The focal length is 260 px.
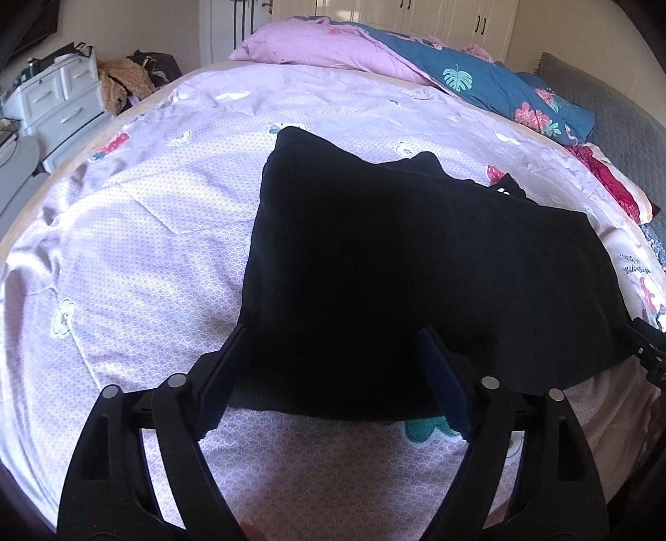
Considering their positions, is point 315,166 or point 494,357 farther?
point 315,166

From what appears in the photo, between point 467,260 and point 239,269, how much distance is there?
15.3cm

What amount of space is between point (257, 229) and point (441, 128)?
398 millimetres

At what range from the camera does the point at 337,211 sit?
6.22 inches

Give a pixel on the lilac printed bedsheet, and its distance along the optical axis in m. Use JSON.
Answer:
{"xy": [137, 258], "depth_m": 0.151}

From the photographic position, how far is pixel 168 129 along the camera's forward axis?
0.920 feet

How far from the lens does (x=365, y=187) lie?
174 millimetres

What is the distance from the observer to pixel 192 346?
0.400 feet

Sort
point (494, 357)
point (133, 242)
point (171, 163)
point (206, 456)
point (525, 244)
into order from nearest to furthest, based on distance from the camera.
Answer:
point (206, 456), point (494, 357), point (133, 242), point (525, 244), point (171, 163)

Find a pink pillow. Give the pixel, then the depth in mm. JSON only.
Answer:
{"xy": [325, 46], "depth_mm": 739}

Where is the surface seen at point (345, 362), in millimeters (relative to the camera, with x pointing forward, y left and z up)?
(114, -6, -45)

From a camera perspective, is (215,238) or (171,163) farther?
(171,163)

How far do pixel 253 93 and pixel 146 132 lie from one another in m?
0.20

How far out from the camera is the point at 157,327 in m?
0.12

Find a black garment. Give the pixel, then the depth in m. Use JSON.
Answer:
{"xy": [396, 266], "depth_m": 0.145}

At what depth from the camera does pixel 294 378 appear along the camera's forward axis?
10.8cm

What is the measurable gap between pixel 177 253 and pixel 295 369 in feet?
0.39

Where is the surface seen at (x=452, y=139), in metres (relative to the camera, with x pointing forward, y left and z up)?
(0.353, -0.198, 0.207)

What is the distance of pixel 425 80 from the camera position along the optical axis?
0.75 m

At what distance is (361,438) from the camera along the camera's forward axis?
104mm
